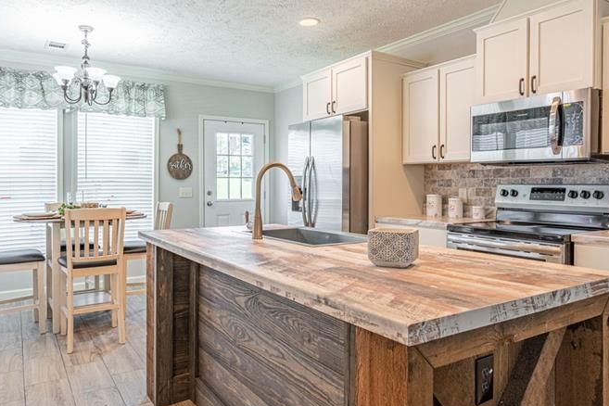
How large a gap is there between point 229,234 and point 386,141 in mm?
2038

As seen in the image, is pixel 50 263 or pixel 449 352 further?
pixel 50 263

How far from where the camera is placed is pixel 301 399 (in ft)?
5.00

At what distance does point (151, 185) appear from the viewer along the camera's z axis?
522cm

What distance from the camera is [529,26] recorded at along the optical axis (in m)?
2.79

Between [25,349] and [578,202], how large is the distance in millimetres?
3848

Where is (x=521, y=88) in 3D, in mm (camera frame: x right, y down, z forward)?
(1383, -737, 2875)

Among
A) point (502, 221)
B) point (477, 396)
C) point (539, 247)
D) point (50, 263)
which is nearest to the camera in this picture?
point (477, 396)

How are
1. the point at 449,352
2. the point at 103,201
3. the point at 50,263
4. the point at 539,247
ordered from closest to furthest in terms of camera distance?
1. the point at 449,352
2. the point at 539,247
3. the point at 50,263
4. the point at 103,201

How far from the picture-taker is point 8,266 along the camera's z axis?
133 inches

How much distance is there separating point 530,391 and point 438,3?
2.82 metres

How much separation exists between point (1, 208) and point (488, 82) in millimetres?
4546

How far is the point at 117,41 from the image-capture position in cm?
397

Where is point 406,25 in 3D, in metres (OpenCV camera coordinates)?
(0.85, -1.50, 3.71)

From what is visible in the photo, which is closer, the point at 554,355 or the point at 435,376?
the point at 435,376

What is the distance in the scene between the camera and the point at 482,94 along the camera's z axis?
309 cm

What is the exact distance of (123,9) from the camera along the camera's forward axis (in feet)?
10.5

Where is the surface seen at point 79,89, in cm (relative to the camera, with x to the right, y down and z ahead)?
(-239, -120, 457)

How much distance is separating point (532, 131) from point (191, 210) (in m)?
3.94

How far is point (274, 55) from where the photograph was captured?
177 inches

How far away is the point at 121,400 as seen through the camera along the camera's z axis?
2.41 metres

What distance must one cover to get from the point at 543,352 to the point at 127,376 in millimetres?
2344

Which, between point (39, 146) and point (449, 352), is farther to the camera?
point (39, 146)
